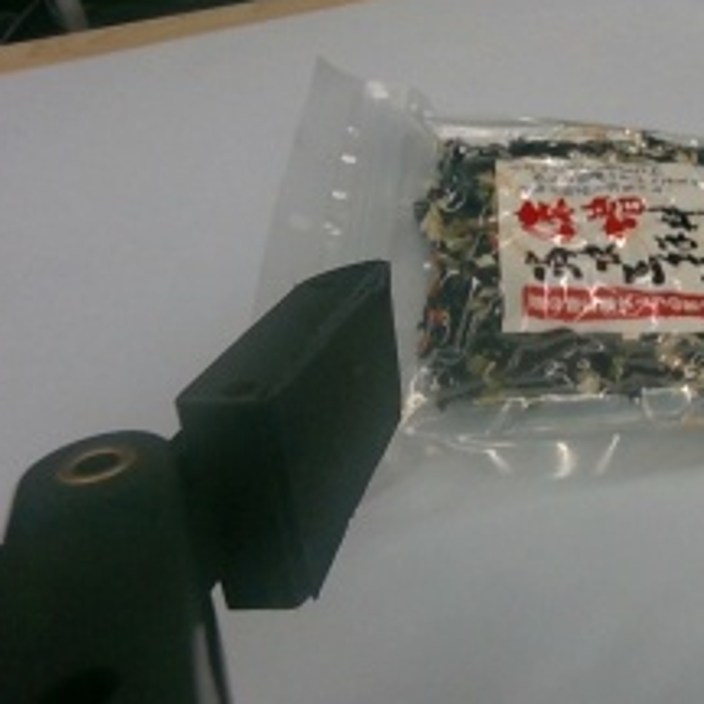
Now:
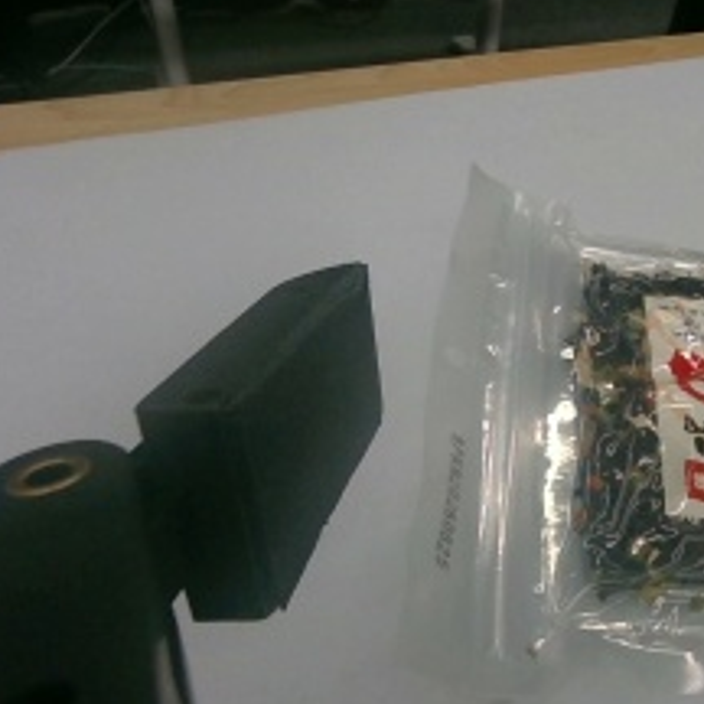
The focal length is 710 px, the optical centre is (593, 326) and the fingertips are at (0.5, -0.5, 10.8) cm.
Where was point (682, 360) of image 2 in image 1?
[530, 208]
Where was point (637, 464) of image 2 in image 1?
[478, 296]
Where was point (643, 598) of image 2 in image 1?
[480, 404]
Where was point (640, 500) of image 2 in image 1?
[479, 324]
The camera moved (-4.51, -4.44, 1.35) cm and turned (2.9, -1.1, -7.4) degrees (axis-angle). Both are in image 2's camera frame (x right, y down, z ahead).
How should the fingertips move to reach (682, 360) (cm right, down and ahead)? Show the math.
Match in image 1: (530, 208)
Lens distortion: small
Corrected for the turn = (530, 208) rotated by (-2.9, 1.1, 7.4) degrees = (557, 239)
Disparity in x = 557 - 682 = -125 px
Pixels from centre = 557 - 593 = -36 px
Depth = (focal length * move right - pixels from centre * move ahead) / disparity = (710 * (-4.51) - (-36) * 1.35) / (-125) = (-3202.1 - (-48.6)) / (-125) = -3153.5 / (-125) = 25.2 cm
Right of the camera = (x - centre x) * depth / focal length = (682 - 593) * 25.2 / 710 = 3.2 cm
Down from the camera = (y - centre y) * depth / focal length = (360 - 326) * 25.2 / 710 = 1.2 cm
From the fingertips = (right, down, depth) - fingertips = (3.2, 1.2, 25.2) - (0.5, -0.5, 10.8) = (2.7, 1.7, 14.4) cm
If I closed now, would that point be between the fingertips? no
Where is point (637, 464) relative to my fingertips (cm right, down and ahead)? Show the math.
Match in image 1: (478, 296)
Lens distortion: small
Corrected for the turn = (478, 296) rotated by (-2.9, 1.1, 7.4) degrees = (495, 318)
Disparity in y = 318 - 464 = -146 px
Pixels from centre = 318 - 326 = -8 px
Depth = (focal length * move down - pixels from centre * move ahead) / disparity = (710 * (-4.44) - (-8) * 1.35) / (-146) = (-3152.4 - (-10.8)) / (-146) = -3141.6 / (-146) = 21.5 cm
Right of the camera = (x - centre x) * depth / focal length = (637 - 593) * 21.5 / 710 = 1.3 cm
Down from the camera = (y - centre y) * depth / focal length = (464 - 326) * 21.5 / 710 = 4.2 cm
From the fingertips = (right, down, depth) - fingertips = (1.3, 4.2, 21.5) - (0.5, -0.5, 10.8) = (0.8, 4.7, 10.7) cm
If I closed now, would that point be between the fingertips? no
